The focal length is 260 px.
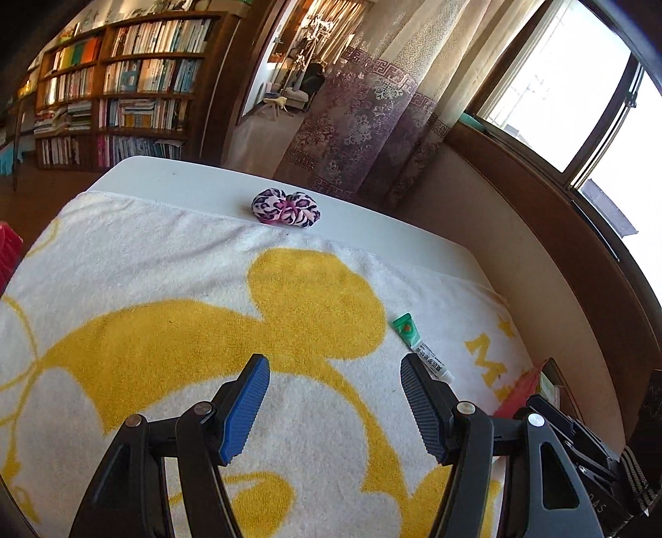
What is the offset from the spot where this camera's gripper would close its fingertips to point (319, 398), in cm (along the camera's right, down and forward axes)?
(-1.3, 5.3, 6.5)

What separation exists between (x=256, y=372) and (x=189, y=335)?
0.120m

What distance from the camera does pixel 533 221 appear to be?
433 mm

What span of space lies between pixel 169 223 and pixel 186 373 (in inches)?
7.23

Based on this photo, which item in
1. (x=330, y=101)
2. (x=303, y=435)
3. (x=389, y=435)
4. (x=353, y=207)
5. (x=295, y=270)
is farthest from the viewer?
(x=330, y=101)

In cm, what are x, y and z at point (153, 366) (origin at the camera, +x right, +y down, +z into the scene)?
(-13.7, 5.6, 15.2)

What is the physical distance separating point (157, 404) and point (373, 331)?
0.217m

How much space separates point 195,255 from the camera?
0.762ft

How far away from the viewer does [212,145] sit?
51.74 inches

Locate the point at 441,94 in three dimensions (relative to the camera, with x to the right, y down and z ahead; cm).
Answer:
(33.5, -62.2, 57.8)

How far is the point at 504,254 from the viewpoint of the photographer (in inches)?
20.28

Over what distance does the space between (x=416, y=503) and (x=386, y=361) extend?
0.484ft

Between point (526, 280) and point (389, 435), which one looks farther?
point (526, 280)

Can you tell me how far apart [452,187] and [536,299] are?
46.4 cm

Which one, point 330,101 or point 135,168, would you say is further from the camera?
point 330,101

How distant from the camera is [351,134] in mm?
608

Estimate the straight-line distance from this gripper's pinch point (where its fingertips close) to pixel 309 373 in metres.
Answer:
0.087

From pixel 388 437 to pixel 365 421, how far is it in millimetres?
26

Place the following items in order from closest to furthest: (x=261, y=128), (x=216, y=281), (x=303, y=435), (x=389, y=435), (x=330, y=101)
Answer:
(x=303, y=435) < (x=389, y=435) < (x=216, y=281) < (x=330, y=101) < (x=261, y=128)

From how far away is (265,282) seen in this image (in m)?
0.250

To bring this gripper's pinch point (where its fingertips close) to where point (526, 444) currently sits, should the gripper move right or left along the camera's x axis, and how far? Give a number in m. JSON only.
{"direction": "right", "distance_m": 0.058}

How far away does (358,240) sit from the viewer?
14.97 inches

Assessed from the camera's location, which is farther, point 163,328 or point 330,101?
point 330,101

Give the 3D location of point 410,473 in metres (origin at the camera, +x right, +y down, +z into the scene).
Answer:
(0.066, 0.159, 0.175)

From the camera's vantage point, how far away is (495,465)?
0.197 m

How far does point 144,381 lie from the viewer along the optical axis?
141 mm

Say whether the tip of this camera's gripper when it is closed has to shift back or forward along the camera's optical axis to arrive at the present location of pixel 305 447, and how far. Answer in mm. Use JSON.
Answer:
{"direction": "forward", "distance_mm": 34}
